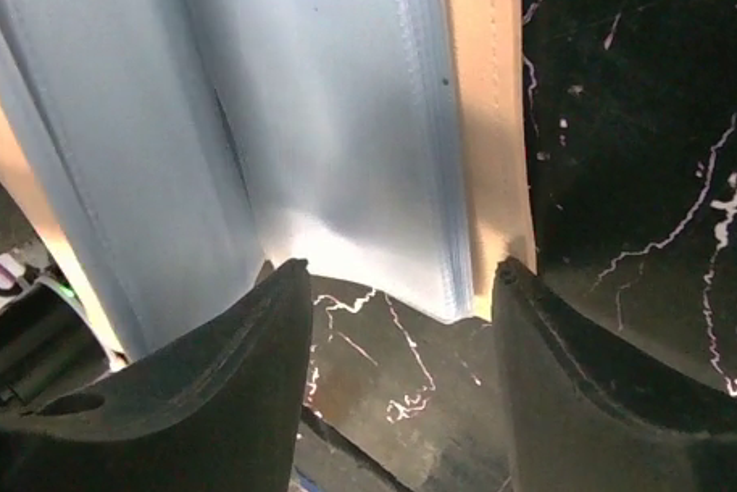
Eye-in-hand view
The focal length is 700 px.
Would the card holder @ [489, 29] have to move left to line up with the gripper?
yes
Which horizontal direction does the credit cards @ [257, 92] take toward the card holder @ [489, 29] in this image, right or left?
right
